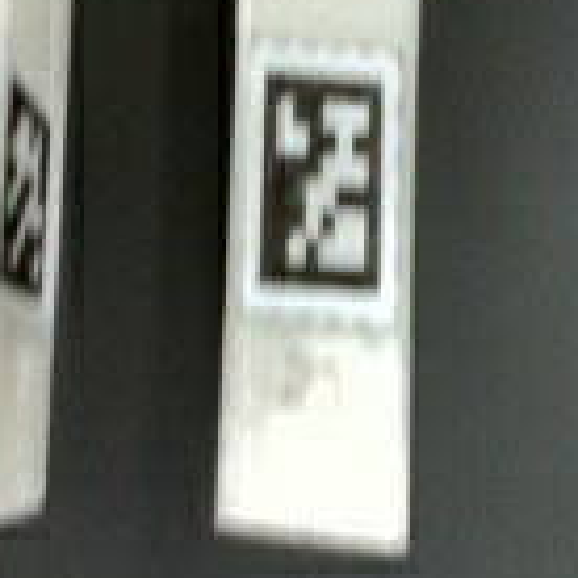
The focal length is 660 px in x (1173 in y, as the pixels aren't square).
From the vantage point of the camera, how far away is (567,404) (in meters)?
0.14

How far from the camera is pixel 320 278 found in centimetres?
10.5

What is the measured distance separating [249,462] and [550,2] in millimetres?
88

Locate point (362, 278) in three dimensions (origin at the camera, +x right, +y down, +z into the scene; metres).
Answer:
(0.012, -0.001, 0.105)

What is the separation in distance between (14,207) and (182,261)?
3.4 centimetres

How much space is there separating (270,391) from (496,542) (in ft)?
0.19

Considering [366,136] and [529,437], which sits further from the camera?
[529,437]

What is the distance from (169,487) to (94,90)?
0.05 meters

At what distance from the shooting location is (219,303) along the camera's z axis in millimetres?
136

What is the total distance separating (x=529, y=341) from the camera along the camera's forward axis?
13.7 centimetres

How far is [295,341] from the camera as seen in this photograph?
10.5 cm

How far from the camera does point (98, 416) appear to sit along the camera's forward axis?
5.29 inches

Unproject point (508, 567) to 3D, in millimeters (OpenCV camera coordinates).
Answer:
(45, 32, 134)

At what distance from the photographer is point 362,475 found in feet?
0.34

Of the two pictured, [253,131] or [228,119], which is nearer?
[253,131]

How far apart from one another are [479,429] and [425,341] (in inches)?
0.59

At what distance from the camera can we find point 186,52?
139 millimetres

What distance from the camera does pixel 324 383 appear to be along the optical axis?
10.4 cm

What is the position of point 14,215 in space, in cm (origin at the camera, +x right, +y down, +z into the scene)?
(-4.7, -0.7, 11.3)

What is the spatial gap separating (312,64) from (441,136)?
44 millimetres

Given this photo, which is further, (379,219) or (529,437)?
(529,437)
